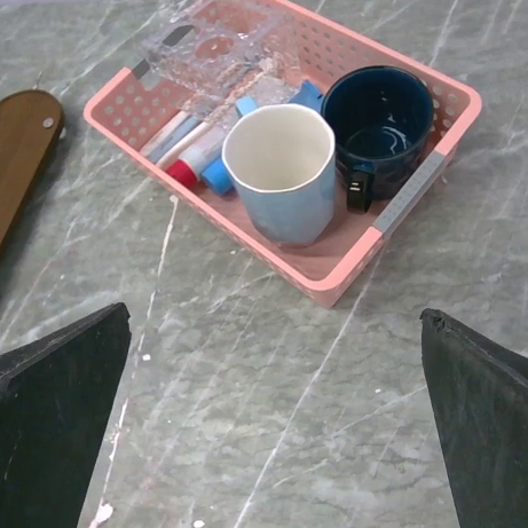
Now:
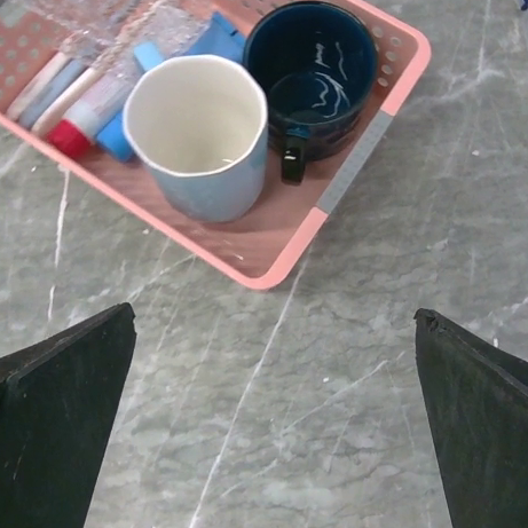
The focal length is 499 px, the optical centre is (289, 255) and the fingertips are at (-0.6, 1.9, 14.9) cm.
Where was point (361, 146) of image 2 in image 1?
[414, 179]
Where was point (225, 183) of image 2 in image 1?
[299, 209]
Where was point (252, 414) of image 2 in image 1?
[308, 414]
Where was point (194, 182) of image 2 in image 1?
[272, 200]
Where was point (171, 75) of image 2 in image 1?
[261, 117]
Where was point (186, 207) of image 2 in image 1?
[265, 226]
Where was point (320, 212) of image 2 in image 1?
[375, 231]
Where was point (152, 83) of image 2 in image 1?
[247, 123]
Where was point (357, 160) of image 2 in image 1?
[411, 190]
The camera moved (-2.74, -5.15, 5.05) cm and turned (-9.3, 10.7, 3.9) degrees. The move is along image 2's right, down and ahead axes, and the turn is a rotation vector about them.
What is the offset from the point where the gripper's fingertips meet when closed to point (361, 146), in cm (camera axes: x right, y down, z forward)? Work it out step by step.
In image 1: (414, 179)
Lens distortion: small
With the camera's turn undone = (414, 179) rotated by (9.3, -10.7, -3.9) degrees = (313, 91)
Shift in y = 91 − 146 = -55 px
Pixels from centre = 91 − 255 = -164 px
Depth = (focal length × move down − pixels from centre × move ahead) / shift = (499 × (-5.15) − (-164) × 5.05) / (-55) = (-2569.85 − (-828.2)) / (-55) = -1741.65 / (-55) = 31.7 cm
Right of the camera = (x − centre x) × depth / focal length = (361 − 289) × 31.7 / 499 = 4.6 cm
Down from the camera = (y − centre y) × depth / focal length = (146 − 255) × 31.7 / 499 = -6.9 cm
From the fingertips = (right, down, depth) − fingertips = (4.6, -6.9, 31.7) − (-0.6, 1.9, 14.9) = (5.2, -8.8, 16.8) cm
Between the fingers? no
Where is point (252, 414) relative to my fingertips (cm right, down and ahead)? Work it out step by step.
In image 1: (308, 414)
Lens distortion: small
With the camera's turn undone = (308, 414) rotated by (9.3, -10.7, -3.9) degrees = (223, 331)
Shift in y = 331 − 414 = -83 px
Pixels from centre = 331 − 255 = 76 px
Depth = (focal length × move down − pixels from centre × move ahead) / shift = (499 × (-5.15) − 76 × 5.05) / (-83) = (-2569.85 − 383.8) / (-83) = -2953.65 / (-83) = 35.6 cm
Right of the camera = (x − centre x) × depth / focal length = (252 − 289) × 35.6 / 499 = -2.6 cm
Down from the camera = (y − centre y) × depth / focal length = (414 − 255) × 35.6 / 499 = 11.3 cm
From the fingertips = (right, down, depth) − fingertips = (-2.6, 11.3, 35.6) − (-0.6, 1.9, 14.9) = (-2.0, 9.4, 20.7) cm
Between the fingers? no
